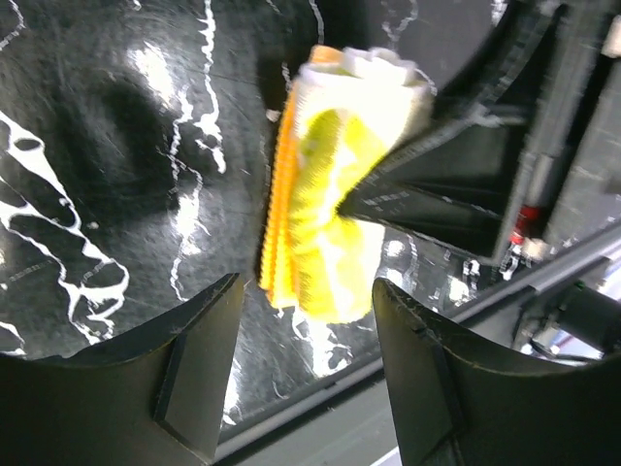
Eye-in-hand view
The sideways correction needed to align the end effector with the yellow towel seen at (359, 102) is 1.9 cm right.
Along where the gripper points, the separation between its tips and the yellow towel seen at (359, 102) is 4.7 cm.
